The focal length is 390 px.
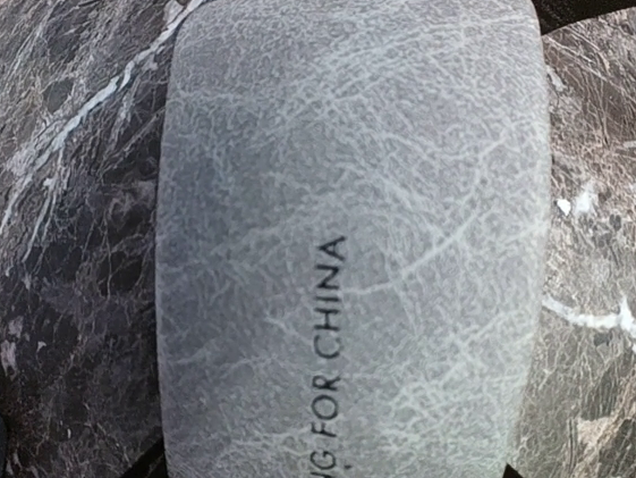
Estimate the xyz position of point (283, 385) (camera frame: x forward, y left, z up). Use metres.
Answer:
(0.059, 0.005, -0.023)

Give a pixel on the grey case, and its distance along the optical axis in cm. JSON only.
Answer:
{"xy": [350, 253], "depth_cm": 5.5}

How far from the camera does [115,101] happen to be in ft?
0.415

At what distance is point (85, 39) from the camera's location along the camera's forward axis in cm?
13.2

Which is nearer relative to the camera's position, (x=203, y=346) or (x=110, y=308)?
(x=203, y=346)

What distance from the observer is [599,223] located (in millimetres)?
109

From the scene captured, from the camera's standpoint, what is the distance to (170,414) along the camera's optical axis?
6.6cm

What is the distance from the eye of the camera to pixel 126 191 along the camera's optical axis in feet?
0.400

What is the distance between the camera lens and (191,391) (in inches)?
2.51

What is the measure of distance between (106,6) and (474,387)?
7.47 inches

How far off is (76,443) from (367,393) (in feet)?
0.415

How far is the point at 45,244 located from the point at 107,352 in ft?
0.159

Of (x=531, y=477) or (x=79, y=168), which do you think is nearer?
(x=531, y=477)

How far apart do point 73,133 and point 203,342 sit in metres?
0.115

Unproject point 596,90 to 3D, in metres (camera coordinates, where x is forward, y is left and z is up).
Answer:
(0.113, -0.106, 0.056)

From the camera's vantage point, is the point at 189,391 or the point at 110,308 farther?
the point at 110,308

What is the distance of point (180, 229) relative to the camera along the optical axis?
0.206 ft

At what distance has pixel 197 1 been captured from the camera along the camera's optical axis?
12.9cm
